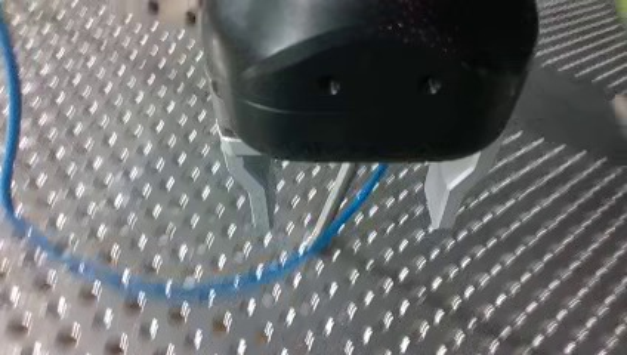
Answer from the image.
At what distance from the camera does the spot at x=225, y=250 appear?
The spot at x=225, y=250 appears at a camera distance of 23.5 centimetres.
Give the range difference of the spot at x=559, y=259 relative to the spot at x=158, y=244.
How much farther the spot at x=559, y=259 is than the spot at x=158, y=244 from the camera: 6.7 centimetres.
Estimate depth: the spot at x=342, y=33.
Measured from the camera, the spot at x=342, y=33 is 7.2 centimetres away.
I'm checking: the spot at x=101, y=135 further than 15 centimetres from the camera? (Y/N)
Y.
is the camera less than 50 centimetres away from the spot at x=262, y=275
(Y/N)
Y.
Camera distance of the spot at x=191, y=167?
From the lens, the spot at x=191, y=167 is about 26.3 centimetres away.
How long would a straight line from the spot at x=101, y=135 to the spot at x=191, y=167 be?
The vector from the spot at x=101, y=135 to the spot at x=191, y=167 has a length of 5.5 centimetres.
